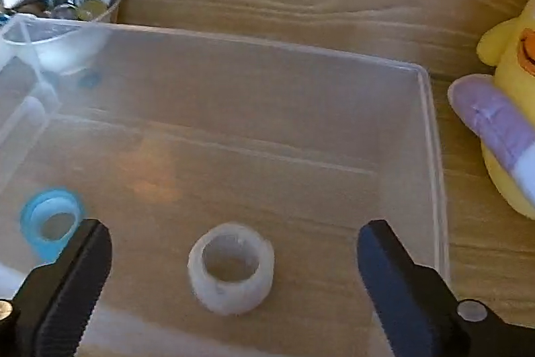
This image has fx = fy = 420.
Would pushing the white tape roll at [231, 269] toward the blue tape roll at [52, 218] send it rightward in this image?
No
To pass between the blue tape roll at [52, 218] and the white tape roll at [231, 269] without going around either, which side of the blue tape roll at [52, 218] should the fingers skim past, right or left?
Right
